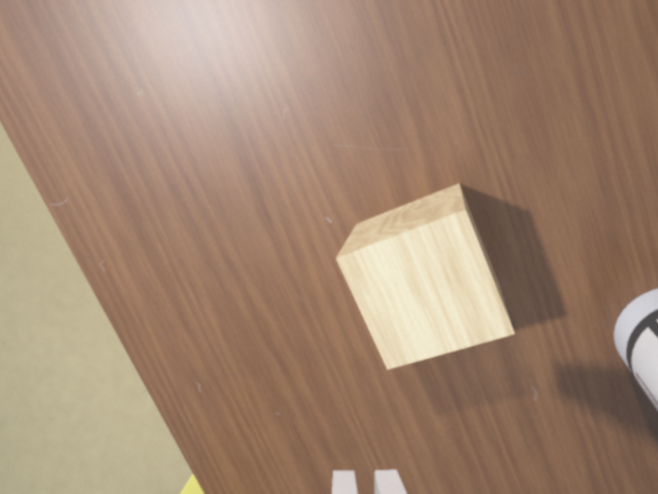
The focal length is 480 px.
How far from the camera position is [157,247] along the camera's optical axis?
25.7 centimetres

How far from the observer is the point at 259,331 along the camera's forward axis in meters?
0.26

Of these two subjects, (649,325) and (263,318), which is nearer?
(649,325)

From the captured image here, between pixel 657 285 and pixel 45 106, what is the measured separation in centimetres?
30.3

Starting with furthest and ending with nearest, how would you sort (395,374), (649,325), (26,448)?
(26,448) > (395,374) > (649,325)

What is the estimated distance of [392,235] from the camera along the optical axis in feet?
0.59

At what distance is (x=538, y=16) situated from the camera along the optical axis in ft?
0.62

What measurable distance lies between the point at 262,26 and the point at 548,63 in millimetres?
120

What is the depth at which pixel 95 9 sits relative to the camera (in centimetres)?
22.5

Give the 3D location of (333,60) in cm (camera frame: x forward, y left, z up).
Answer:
(21.0, -0.2, 8.1)

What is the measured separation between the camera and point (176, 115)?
0.23 meters

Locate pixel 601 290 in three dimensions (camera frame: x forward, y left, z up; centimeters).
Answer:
(21.6, -12.0, -1.9)

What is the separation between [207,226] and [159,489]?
1421mm

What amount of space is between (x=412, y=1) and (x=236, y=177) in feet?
0.36

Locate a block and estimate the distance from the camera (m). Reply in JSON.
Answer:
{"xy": [425, 280], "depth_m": 0.179}

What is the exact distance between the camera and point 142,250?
260 millimetres

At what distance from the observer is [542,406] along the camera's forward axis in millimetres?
239

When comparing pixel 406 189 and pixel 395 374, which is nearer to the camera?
pixel 406 189
